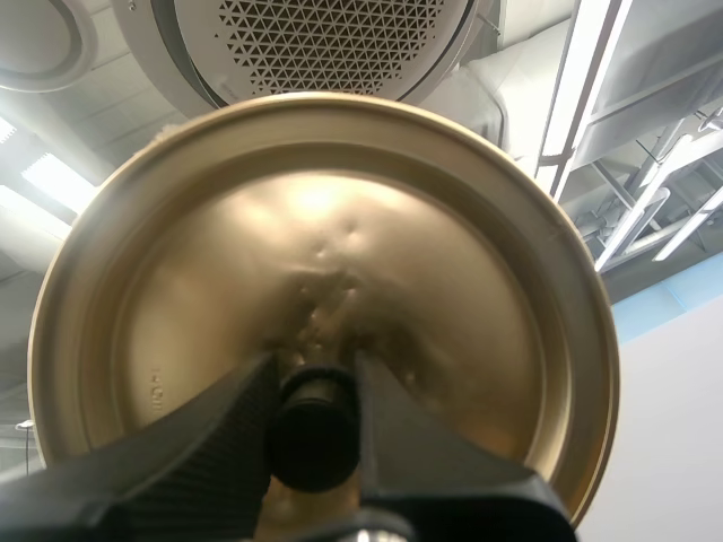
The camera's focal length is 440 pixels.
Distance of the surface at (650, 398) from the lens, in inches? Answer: 20.5
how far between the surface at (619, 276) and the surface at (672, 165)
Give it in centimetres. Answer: 234.3
